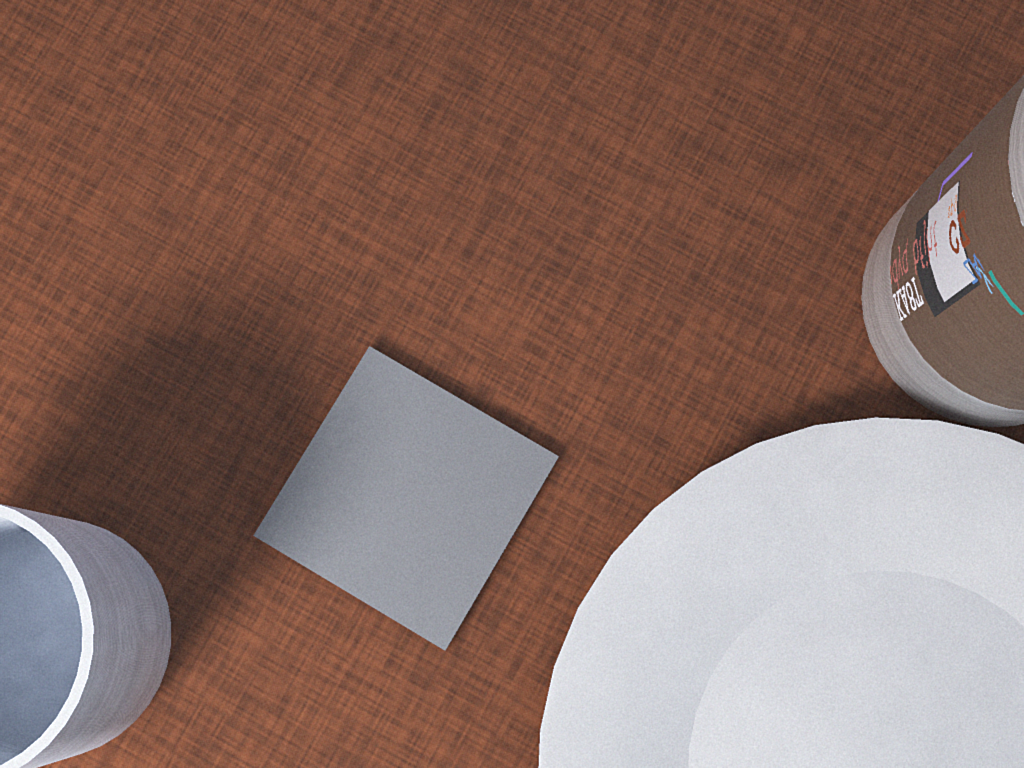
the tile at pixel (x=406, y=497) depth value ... 49 cm
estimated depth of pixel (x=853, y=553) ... 49 cm
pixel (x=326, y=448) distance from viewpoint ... 50 cm
